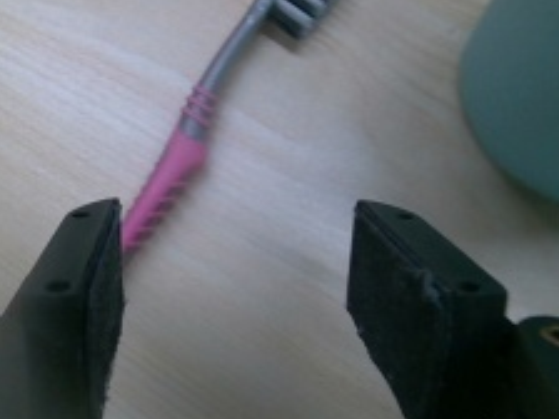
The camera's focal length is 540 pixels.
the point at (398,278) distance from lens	8.7 centimetres
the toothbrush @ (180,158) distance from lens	14.1 centimetres
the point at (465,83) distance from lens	15.0 centimetres
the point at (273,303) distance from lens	14.6 centimetres
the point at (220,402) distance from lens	14.1 centimetres
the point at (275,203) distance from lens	15.0 centimetres
